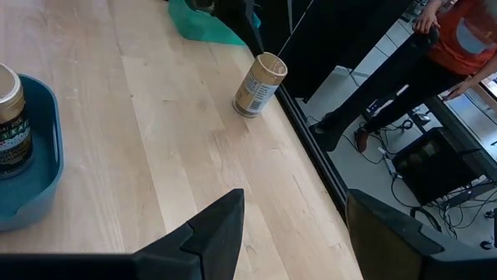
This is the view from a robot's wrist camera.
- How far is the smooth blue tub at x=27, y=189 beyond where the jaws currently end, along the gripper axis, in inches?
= 6.1
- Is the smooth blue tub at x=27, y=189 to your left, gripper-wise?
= Yes.
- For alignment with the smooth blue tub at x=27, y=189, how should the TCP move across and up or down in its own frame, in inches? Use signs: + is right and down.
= [-10.5, 3.2]
